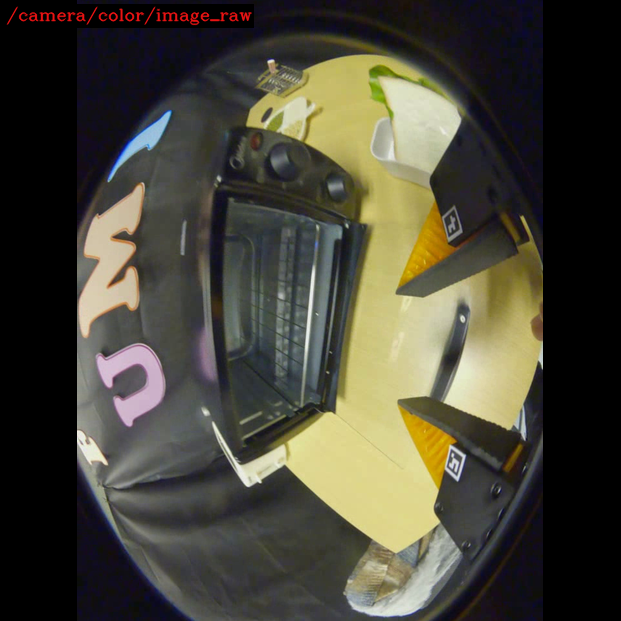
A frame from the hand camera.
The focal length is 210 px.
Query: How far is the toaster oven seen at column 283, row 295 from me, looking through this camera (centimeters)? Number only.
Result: 31.4
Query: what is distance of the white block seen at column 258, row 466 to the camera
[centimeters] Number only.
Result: 41.4
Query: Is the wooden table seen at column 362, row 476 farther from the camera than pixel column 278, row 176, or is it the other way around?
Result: wooden table seen at column 362, row 476
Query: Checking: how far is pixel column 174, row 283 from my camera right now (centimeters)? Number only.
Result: 51.0
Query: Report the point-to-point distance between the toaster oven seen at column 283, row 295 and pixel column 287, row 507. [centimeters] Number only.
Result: 73.1
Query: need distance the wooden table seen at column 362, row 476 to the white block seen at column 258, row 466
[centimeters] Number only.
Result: 30.9
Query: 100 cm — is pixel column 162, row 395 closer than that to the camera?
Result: yes
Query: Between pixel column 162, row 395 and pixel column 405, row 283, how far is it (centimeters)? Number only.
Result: 83.3
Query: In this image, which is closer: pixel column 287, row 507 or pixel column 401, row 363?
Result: pixel column 401, row 363
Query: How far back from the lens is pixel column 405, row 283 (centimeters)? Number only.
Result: 12.8
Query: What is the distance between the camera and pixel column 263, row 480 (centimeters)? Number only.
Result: 60.3
